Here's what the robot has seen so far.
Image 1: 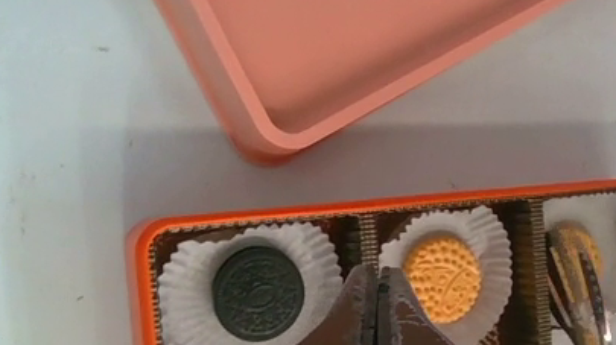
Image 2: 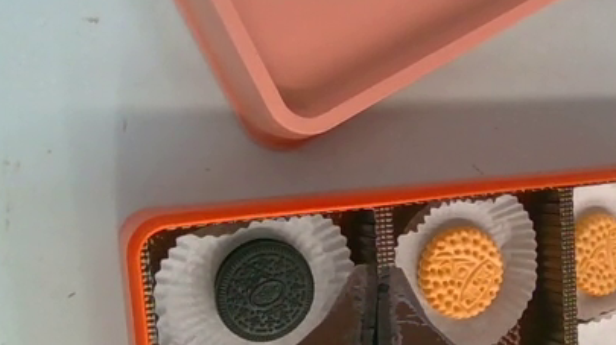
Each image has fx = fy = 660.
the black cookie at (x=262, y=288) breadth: 4.5 cm
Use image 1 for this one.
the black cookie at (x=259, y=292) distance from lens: 32.1 cm
